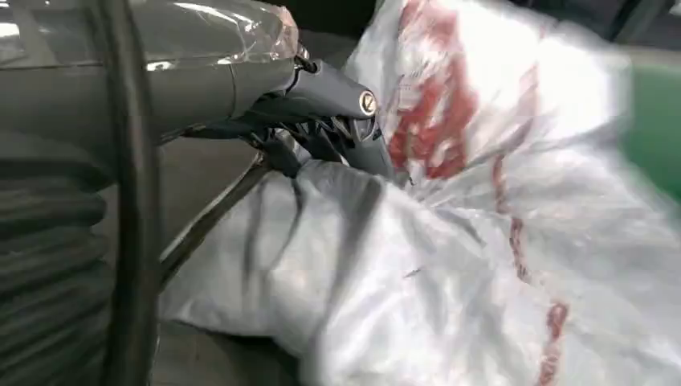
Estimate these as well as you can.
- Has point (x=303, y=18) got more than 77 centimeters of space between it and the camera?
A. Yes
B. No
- B
